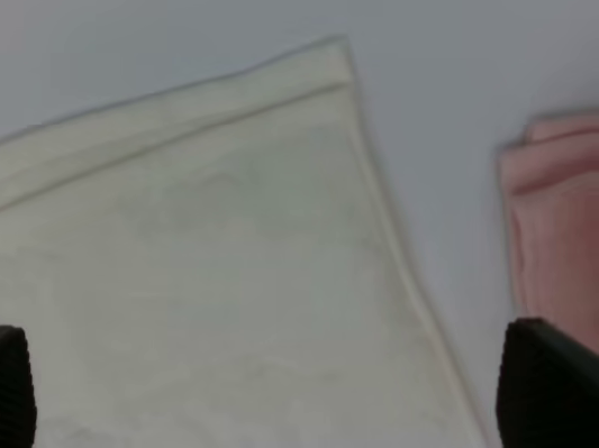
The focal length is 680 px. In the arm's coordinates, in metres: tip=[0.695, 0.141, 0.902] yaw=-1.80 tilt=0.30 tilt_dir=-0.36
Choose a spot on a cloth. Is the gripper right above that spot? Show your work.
Cloth: pixel (190, 248)
Going straight down, the gripper lands at: (236, 209)
Gap right in the image ~ -0.021 m
Gap up in the image ~ -0.017 m
Image right, in the arm's axes = (cos(yaw), sin(yaw)) = (cos(-1.80), sin(-1.80)) = (-0.227, -0.974)
Image up, in the arm's axes = (-sin(yaw), cos(yaw)) = (0.974, -0.227)
Move = gap right * image right + gap up * image up = -0.021 * (-0.227, -0.974) + (-0.017) * (0.974, -0.227) = (-0.012, 0.024) m
Target = tip + move = (0.695, 0.141) + (-0.012, 0.024) = (0.683, 0.165) m
Length of the move = sqrt((-0.012)**2 + 0.024**2) = 0.027 m
Lined up (within 0.02 m)? 0.027 >= 0.02, so no
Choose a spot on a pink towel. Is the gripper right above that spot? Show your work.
Pink towel: pixel (550, 175)
Going straight down, the gripper lands at: (236, 209)
Gap right in the image ~ 0.129 m
Gap up in the image ~ 0.015 m
Image right, in the arm's axes = (cos(yaw), sin(yaw)) = (cos(-1.80), sin(-1.80)) = (-0.227, -0.974)
Image up, in the arm's axes = (-sin(yaw), cos(yaw)) = (0.974, -0.227)
Move = gap right * image right + gap up * image up = 0.129 * (-0.227, -0.974) + 0.015 * (0.974, -0.227) = (-0.015, -0.129) m
Target = tip + move = (0.695, 0.141) + (-0.015, -0.129) = (0.680, 0.012) m
Length of the move = sqrt((-0.015)**2 + (-0.129)**2) = 0.130 m
Lined up (within 0.02 m)? 0.130 >= 0.02, so no
